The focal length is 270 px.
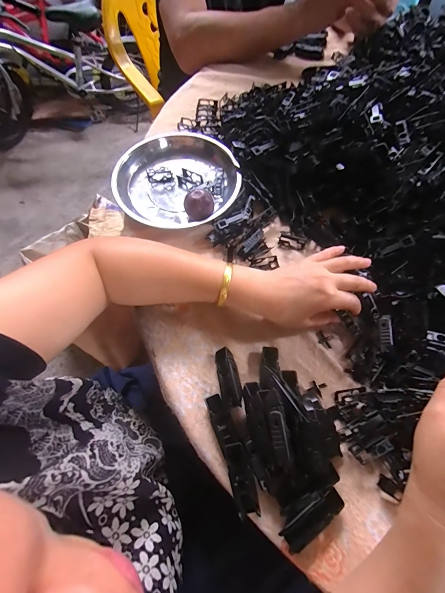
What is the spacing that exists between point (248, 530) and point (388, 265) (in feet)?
1.279

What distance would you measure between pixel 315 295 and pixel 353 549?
0.806 ft

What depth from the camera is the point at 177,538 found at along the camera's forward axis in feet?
0.911

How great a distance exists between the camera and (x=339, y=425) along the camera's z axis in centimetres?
30.1

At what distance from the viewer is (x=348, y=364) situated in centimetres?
32.8

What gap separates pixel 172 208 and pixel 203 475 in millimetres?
404

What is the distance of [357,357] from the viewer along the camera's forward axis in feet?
1.079

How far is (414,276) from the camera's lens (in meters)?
0.325

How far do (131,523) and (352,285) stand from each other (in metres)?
0.322

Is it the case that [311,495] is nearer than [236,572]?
Yes

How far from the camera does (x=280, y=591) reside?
1.093 feet

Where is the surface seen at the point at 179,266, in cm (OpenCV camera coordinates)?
(-4.9, -3.5, 31.1)

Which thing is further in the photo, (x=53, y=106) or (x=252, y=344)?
(x=53, y=106)

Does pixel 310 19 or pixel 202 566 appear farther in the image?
pixel 310 19

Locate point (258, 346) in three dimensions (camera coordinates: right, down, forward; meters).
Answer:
(0.044, 0.062, 0.337)

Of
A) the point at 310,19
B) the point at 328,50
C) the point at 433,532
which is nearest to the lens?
the point at 433,532

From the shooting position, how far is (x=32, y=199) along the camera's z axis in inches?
53.11

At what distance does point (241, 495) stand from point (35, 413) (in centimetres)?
20.2

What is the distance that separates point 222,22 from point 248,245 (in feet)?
1.669

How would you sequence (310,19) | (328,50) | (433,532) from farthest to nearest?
(328,50) → (310,19) → (433,532)

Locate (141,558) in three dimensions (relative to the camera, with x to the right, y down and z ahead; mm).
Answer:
(-70, 225, 235)

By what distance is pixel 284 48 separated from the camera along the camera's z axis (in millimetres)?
575

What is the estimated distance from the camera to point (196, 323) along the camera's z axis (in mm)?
344
